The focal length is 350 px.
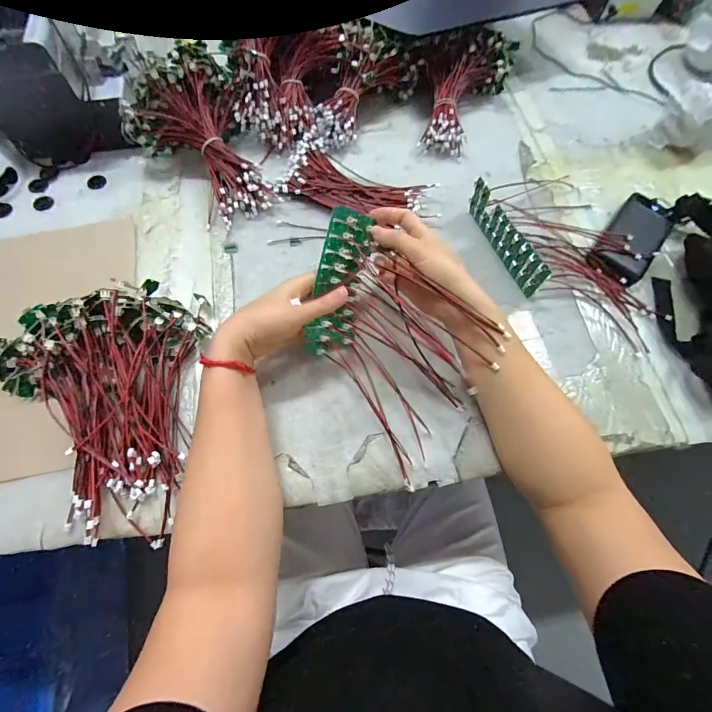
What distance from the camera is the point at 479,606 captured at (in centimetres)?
50.7

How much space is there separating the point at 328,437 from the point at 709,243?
579mm

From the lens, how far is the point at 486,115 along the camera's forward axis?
60.6 centimetres

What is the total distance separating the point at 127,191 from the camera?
0.50 meters

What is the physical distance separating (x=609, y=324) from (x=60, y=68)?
0.76m

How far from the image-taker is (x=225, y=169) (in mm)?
474

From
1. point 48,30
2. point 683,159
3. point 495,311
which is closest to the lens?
point 495,311

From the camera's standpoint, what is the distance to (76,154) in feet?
1.68

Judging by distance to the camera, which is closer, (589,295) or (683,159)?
(589,295)

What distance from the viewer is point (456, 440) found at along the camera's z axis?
0.40m

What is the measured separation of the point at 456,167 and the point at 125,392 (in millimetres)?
546

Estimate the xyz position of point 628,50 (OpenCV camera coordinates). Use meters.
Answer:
(0.527, -0.592, 0.686)

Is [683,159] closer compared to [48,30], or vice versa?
[48,30]

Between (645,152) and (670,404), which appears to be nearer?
(670,404)

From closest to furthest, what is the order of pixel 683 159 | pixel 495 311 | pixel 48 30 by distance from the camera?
pixel 495 311 → pixel 48 30 → pixel 683 159

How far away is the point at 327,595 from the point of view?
492 mm

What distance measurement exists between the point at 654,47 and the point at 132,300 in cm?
103.9

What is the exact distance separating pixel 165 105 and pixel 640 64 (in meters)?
0.84

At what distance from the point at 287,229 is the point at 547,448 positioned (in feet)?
1.36

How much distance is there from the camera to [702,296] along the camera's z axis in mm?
475

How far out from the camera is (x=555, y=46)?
686 millimetres

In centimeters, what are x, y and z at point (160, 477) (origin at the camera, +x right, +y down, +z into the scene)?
(-20.2, 12.5, 36.5)

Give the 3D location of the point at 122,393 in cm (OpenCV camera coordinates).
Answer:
(-24.4, 3.9, 36.9)
